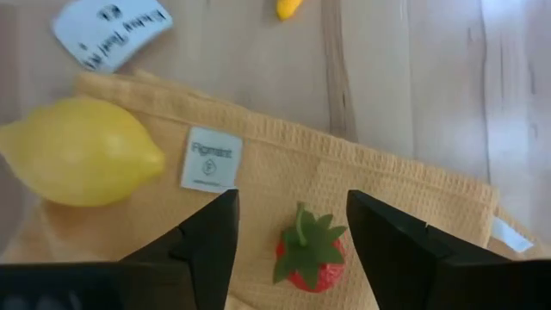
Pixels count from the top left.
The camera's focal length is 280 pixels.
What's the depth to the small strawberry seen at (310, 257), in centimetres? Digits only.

13.4

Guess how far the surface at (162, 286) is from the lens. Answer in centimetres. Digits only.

4.4

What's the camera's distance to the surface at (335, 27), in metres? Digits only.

0.161

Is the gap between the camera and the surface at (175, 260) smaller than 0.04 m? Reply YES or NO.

NO

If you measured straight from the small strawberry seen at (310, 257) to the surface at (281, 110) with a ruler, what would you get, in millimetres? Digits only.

78

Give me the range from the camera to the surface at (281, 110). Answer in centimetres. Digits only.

15.5

